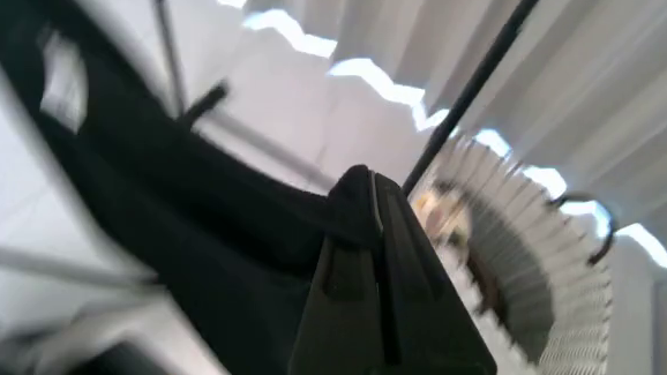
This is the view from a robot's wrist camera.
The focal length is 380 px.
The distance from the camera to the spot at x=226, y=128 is 125.7 centimetres.
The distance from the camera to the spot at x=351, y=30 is 139.8 centimetres.
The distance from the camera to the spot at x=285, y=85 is 140.8 centimetres.
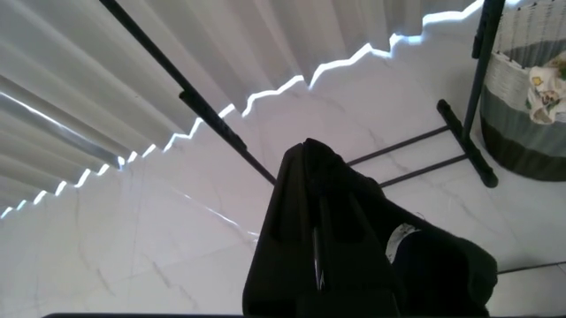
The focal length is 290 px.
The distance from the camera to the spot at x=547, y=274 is 85.0 centimetres.
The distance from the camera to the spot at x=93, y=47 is 116.9 centimetres.
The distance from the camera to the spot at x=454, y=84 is 124.1 centimetres.
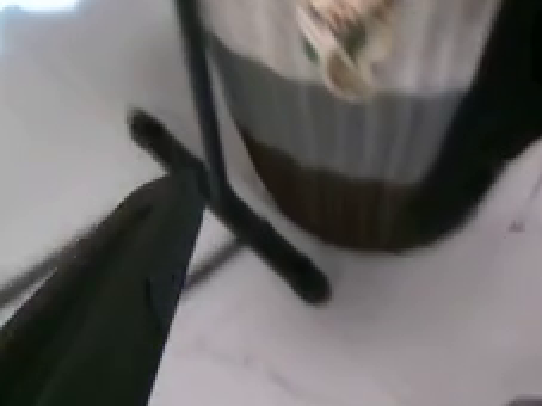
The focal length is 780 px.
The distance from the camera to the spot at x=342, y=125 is 85.5 centimetres.
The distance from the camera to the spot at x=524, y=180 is 112.8 centimetres.
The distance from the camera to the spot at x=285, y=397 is 96.6 centimetres.
